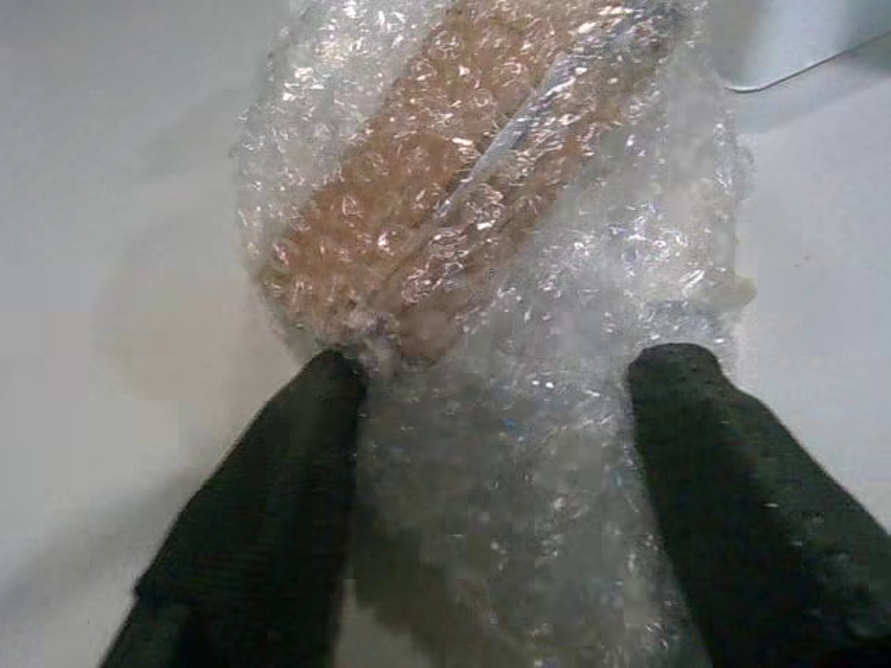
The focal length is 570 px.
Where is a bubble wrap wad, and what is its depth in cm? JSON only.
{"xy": [490, 188], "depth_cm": 8.5}
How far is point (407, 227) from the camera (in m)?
0.084
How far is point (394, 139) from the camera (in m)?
0.090
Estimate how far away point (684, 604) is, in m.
0.076
